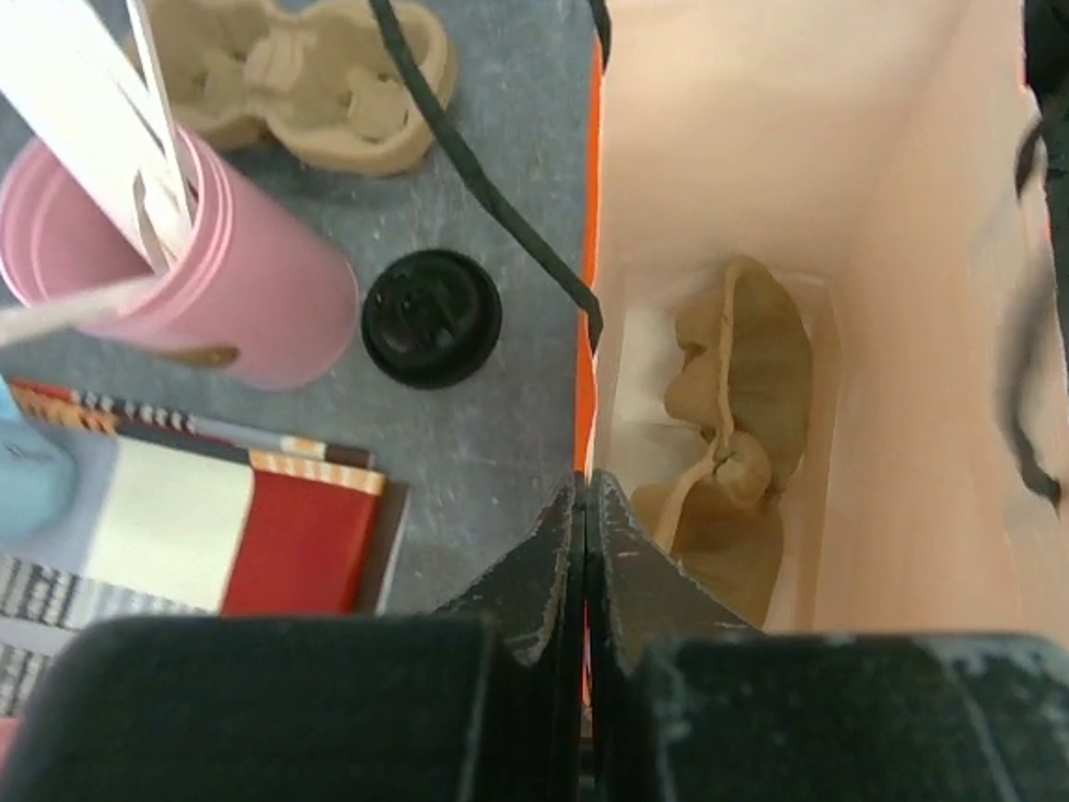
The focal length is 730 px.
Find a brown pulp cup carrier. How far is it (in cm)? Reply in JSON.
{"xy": [257, 71], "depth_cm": 43.7}
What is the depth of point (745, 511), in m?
0.355
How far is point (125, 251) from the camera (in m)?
0.392
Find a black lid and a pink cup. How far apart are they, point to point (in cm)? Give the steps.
Black lid: at (433, 307), depth: about 44.1 cm
Pink cup: at (257, 307), depth: about 37.3 cm
Gap across the image: about 7.7 cm
Depth gap = 44.1 - 37.3 = 6.8 cm
Total distance = sqrt(gap across the image^2 + depth gap^2) = sqrt(7.7^2 + 6.8^2) = 10.3 cm
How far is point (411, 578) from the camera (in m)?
0.432
